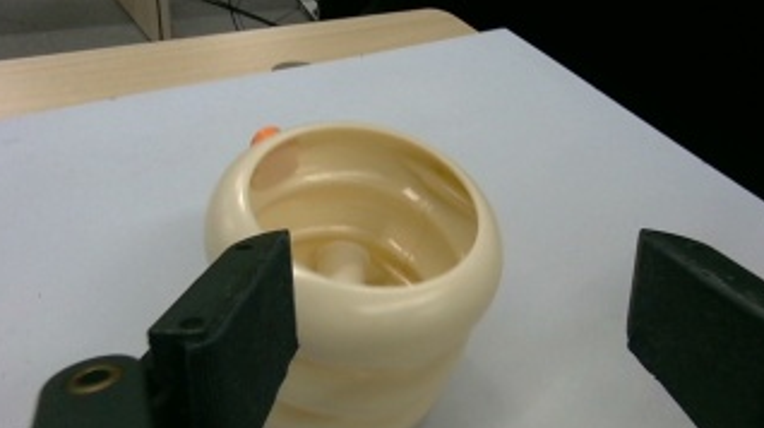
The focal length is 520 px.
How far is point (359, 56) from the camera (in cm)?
49.5
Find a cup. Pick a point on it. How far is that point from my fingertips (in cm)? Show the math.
Where the fingertips would meet: pixel (465, 260), depth ≈ 11.4 cm
Cup: pixel (380, 207), depth ≈ 22.9 cm
Forward = object depth - fingertip depth = 22.9 - 11.4 = 11.5 cm
Right of the fingertips ≈ -2.7 cm
Down from the fingertips ≈ -1.6 cm
Distance = √(forward² + right² + down²) = √(11.5² + (-2.7)² + (-1.6)²) = 11.9 cm
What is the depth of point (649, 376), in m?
0.28
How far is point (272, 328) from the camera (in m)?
0.09
